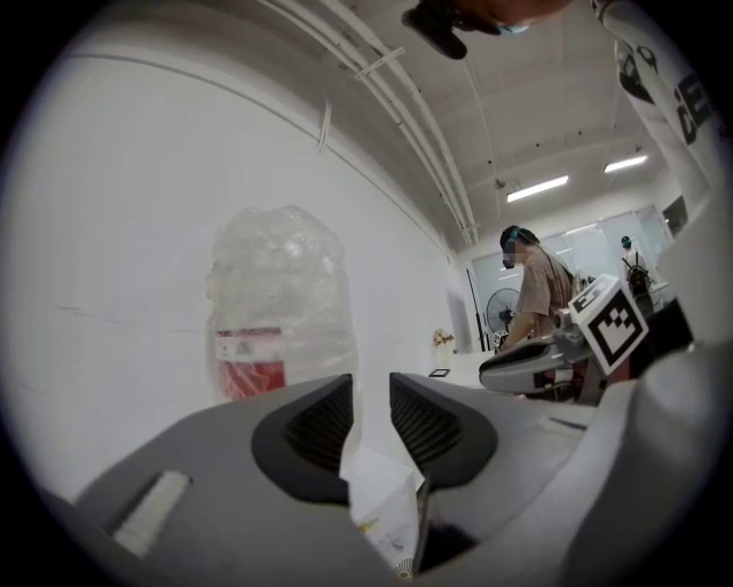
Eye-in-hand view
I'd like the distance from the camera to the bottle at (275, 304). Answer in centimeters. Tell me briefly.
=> 20 cm.
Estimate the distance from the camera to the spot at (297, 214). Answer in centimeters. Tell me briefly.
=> 24 cm or so.
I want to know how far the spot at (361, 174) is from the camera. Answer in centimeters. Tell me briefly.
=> It's 102 cm away.
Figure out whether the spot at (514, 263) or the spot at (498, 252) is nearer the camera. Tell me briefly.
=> The spot at (514, 263) is closer.
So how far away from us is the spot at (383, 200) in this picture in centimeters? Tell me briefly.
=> Depth: 118 cm.
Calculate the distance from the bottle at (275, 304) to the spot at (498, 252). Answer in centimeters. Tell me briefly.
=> That's roughly 426 cm.
